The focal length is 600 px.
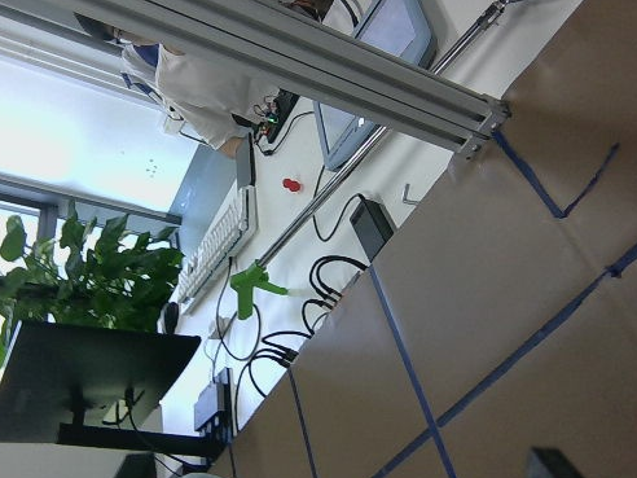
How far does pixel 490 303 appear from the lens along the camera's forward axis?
614 mm

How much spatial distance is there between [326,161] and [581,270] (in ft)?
1.935

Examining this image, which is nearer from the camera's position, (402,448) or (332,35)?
(332,35)

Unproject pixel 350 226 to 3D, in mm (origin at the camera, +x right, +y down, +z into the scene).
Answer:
(52, -21, 1001)

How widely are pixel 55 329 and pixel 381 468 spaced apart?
0.596 meters

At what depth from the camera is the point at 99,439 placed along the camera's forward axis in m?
1.177

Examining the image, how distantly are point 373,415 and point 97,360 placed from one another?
0.582 metres

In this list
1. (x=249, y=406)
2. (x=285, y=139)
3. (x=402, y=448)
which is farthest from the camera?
(x=285, y=139)

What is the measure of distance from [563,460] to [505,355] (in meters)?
0.466

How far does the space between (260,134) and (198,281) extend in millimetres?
405

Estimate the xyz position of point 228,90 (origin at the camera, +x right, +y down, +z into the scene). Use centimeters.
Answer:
(-24.3, -40.2, 162.3)

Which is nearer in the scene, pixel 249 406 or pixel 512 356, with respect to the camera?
pixel 512 356

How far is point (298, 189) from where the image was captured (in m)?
1.193

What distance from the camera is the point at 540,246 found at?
57.6 centimetres

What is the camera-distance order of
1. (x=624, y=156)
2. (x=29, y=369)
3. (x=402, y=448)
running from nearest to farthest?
(x=624, y=156) < (x=402, y=448) < (x=29, y=369)

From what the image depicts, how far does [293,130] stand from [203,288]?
49.7 cm

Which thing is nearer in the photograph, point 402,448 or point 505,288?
point 505,288

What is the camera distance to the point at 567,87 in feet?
1.924

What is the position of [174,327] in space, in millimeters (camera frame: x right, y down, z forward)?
(-407, 248, 1678)

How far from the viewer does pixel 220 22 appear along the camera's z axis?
0.496 m

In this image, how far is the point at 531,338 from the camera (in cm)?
56.3

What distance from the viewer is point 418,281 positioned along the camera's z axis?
28.08 inches

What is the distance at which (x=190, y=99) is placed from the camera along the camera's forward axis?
164.4cm
